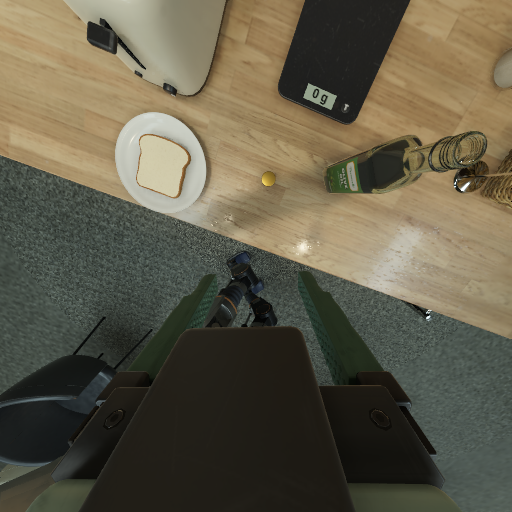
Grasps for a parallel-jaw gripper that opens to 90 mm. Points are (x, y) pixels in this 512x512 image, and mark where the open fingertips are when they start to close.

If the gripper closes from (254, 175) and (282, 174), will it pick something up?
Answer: Yes

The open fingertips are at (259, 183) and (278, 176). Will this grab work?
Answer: Yes

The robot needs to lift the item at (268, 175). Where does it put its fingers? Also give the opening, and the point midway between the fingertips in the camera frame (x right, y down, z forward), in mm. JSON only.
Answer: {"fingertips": [[258, 174], [278, 185]], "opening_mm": 52, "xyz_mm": [28, -173, 429]}

